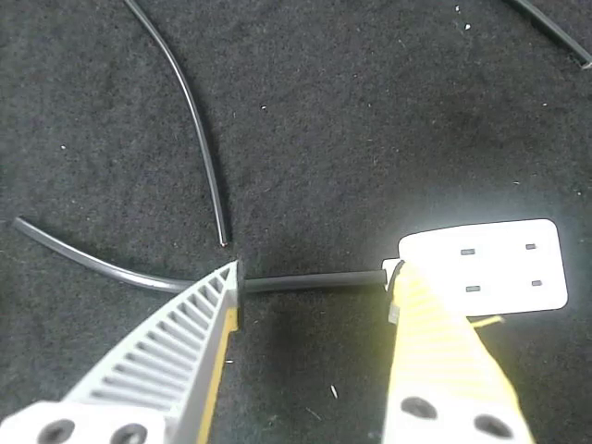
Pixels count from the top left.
So how far away from us is the spot at (18, 180) in this picture?
146 mm

The spot at (363, 207) is how far from the camera?
155 mm

Using depth, how far is the spot at (322, 267) from the spot at (335, 147)?
45 mm

Less than 66 mm between the lens and the spot at (322, 267)?
no

Can you tell how far the spot at (335, 147) is from the camera?
158 mm

